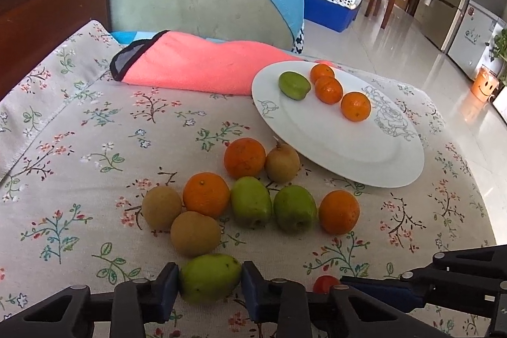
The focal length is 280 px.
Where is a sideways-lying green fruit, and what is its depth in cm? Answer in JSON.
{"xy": [210, 277], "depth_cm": 13.9}
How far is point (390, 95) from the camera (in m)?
0.35
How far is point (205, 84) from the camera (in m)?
0.28
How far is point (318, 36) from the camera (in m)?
1.30
